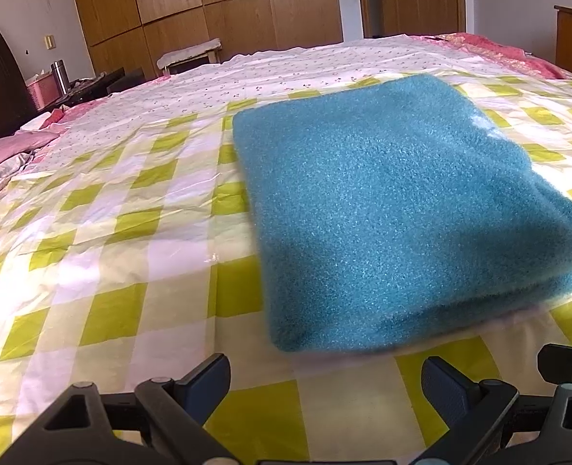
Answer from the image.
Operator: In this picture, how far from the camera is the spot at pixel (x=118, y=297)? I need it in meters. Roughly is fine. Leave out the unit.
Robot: 0.27
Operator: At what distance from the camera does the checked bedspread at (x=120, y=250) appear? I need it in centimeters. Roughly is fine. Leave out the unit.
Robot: 31
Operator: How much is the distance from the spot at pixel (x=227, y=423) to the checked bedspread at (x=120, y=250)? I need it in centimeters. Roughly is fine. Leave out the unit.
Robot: 21
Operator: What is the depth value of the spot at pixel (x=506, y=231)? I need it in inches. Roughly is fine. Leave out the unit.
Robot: 7
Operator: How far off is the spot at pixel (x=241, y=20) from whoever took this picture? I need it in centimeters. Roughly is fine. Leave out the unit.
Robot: 202
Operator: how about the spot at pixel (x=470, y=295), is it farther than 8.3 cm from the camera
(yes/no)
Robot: yes
